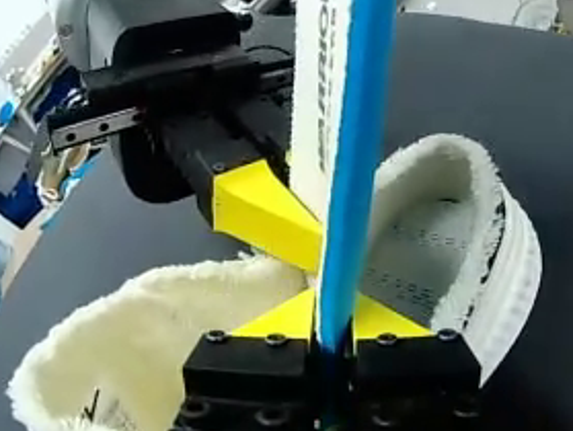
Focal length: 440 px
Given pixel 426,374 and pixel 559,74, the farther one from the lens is pixel 559,74.
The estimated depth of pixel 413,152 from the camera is 16.3 centimeters.
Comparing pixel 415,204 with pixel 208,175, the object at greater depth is pixel 415,204.
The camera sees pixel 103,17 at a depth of 18.7 centimeters.
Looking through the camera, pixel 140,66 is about 17.3 centimeters away.
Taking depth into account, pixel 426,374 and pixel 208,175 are 9.4 centimeters apart.
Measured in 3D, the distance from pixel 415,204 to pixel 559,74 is 10.7 centimeters.
